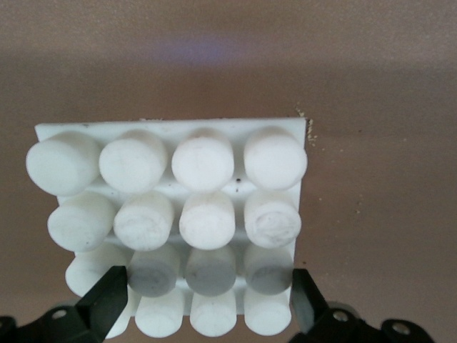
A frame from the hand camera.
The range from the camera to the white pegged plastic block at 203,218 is 5.2 inches.
